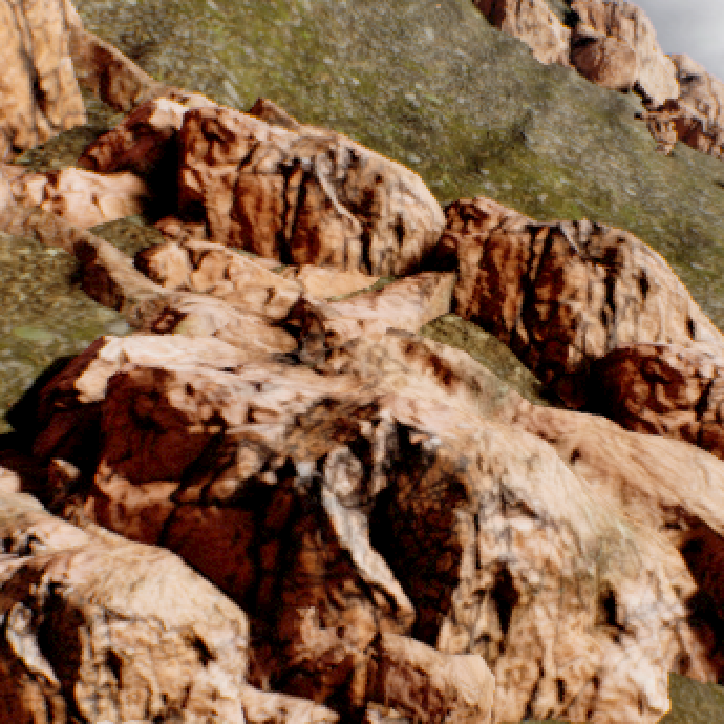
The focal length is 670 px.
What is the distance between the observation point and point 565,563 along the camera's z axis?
2061 cm

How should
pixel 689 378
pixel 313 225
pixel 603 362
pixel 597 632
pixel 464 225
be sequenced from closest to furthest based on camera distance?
pixel 597 632 → pixel 689 378 → pixel 603 362 → pixel 313 225 → pixel 464 225

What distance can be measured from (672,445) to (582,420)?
4.55 m

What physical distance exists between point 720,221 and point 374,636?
65.2 metres

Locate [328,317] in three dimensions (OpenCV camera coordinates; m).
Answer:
(-1.45, -2.11, 33.69)

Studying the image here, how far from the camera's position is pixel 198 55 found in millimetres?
60038

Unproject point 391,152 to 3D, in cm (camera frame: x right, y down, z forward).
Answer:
(301, -1868, 6138)

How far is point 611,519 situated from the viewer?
77.8ft

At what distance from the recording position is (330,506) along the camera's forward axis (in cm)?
1973

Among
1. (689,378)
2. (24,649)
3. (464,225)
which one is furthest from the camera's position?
(464,225)

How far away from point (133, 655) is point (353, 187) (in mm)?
32369

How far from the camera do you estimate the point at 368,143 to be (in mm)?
61749

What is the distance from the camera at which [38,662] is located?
1768 cm

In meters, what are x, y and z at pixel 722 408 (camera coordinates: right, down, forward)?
(18.71, 2.37, 32.55)

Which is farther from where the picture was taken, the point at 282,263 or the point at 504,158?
the point at 504,158

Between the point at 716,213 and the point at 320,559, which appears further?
the point at 716,213

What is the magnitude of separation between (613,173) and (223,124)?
147 feet

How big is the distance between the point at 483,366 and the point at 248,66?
40.5 m

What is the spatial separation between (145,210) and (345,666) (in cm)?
3339

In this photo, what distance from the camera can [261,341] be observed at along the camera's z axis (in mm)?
33634

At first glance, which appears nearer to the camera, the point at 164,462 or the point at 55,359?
the point at 164,462

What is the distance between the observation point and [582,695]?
67.5ft

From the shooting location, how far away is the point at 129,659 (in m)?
17.8
